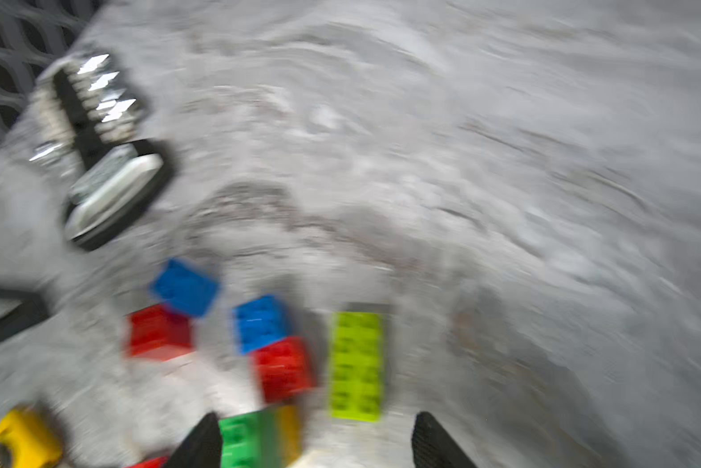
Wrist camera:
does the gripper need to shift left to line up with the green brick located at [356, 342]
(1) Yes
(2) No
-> (2) No
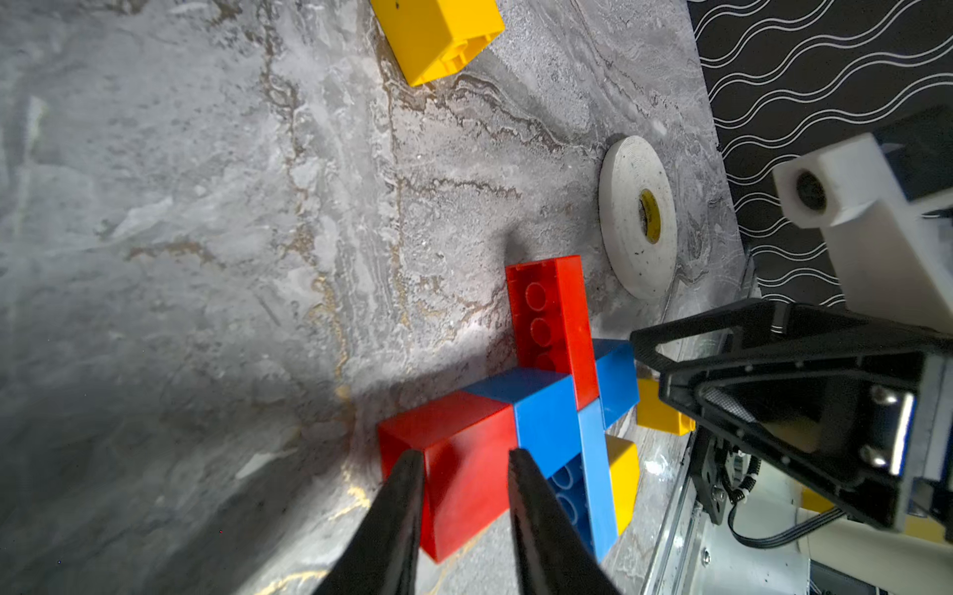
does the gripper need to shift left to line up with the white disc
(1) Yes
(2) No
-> (2) No
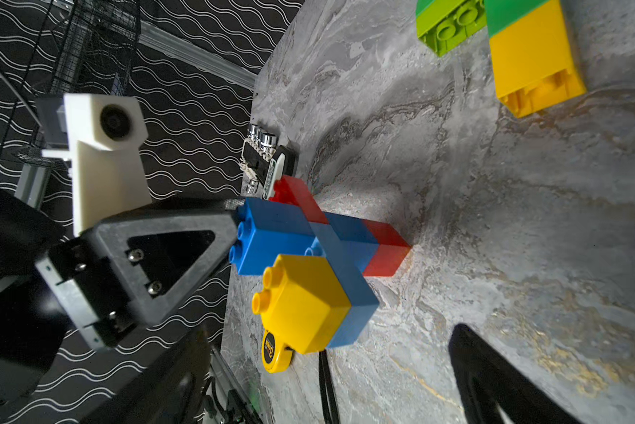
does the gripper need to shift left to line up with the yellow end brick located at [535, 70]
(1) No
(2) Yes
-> (1) No
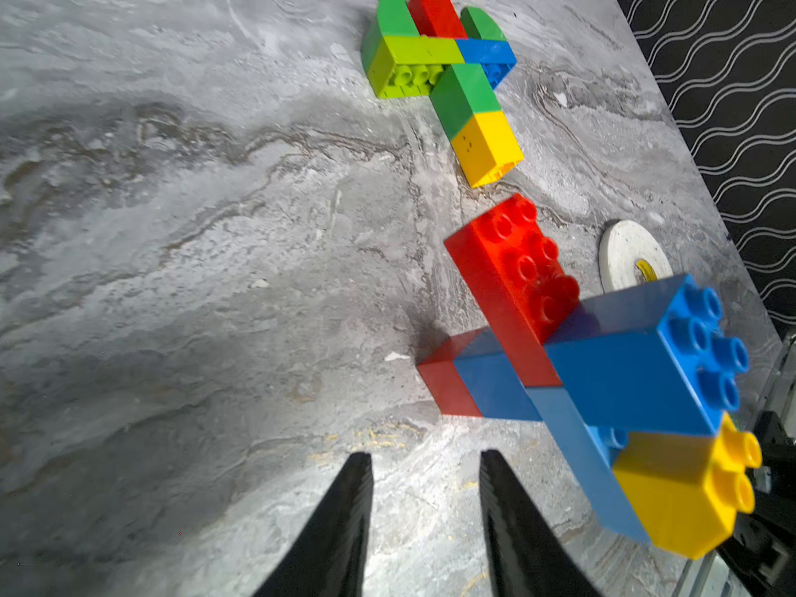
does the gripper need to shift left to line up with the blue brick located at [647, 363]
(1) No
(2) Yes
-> (1) No
